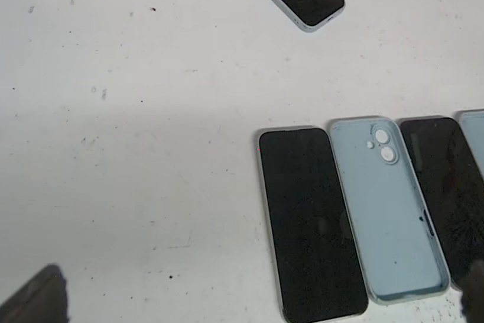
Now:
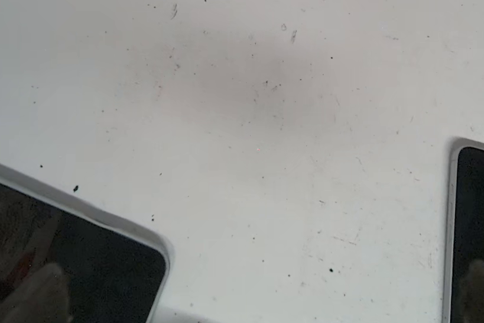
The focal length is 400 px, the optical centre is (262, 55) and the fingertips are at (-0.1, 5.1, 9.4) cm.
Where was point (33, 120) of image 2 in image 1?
out of view
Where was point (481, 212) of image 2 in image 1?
[286, 178]
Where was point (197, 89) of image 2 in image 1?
[15, 167]
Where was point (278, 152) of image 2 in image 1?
[104, 195]
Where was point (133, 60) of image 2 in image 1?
out of view
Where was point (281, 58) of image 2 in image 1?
[95, 115]
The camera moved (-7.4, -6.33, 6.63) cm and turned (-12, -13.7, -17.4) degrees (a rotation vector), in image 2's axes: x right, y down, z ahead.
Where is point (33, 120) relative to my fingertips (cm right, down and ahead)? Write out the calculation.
Same point in image 1: out of view, so can't triangulate
Depth ~ 28.0 cm
Right of the camera ~ -16.0 cm
Down from the camera ~ 4.3 cm
From the fingertips = (right, down, depth) - fingertips = (-16.0, 4.3, 28.0) - (-0.1, 5.1, 9.4) = (-15.9, -0.8, 18.6) cm
Between the fingers? no
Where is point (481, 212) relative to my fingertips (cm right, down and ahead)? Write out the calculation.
Same point in image 1: (286, 178)
Lens distortion: small
Without the rotation = (286, 178) rotated by (12, 13.7, 17.4) degrees = (355, 110)
Shift in x = 355 - 481 = -126 px
Pixels from centre = 355 - 262 = 93 px
Depth = (focal length * move right - pixels from centre * move ahead) / shift = (400 * (-7.4) - 93 * 6.63) / (-126) = (-2960 - 616.59) / (-126) = -3576.59 / (-126) = 28.4 cm
Right of the camera ~ 15.6 cm
Down from the camera ~ 10.4 cm
From the fingertips = (right, down, depth) - fingertips = (15.6, 10.4, 28.4) - (-0.1, 5.1, 9.4) = (15.7, 5.3, 19.0) cm
Between the fingers? no
